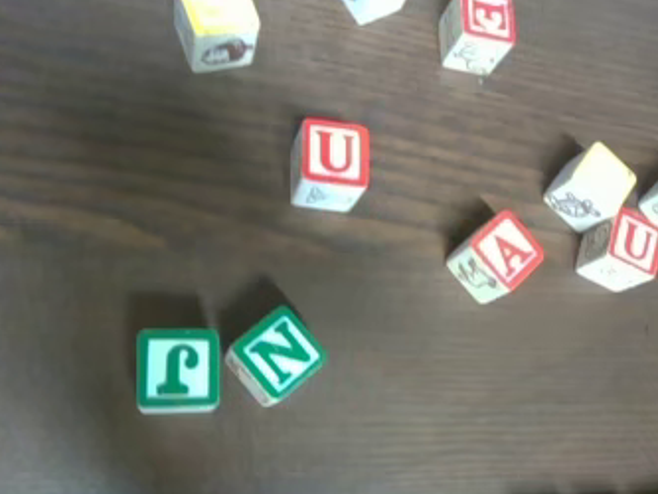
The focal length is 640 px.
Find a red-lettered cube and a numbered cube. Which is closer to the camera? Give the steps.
Red-lettered cube: pixel (330, 166), depth ≈ 28.6 cm
Numbered cube: pixel (479, 18), depth ≈ 32.9 cm
Depths: 28.6 < 32.9
Closer to the camera: red-lettered cube
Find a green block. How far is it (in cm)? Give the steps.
Pixel: (176, 352)
Edge pixels: (137, 371), (218, 371)
Span in the image = 218 - 137 = 81 px
Real span ≈ 3.0 cm
Depth = focal length · real span / span in the image = 640 · 3.0 / 81 = 23.7 cm
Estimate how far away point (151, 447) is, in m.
0.267
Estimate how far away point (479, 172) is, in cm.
34.6
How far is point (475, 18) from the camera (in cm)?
32.8
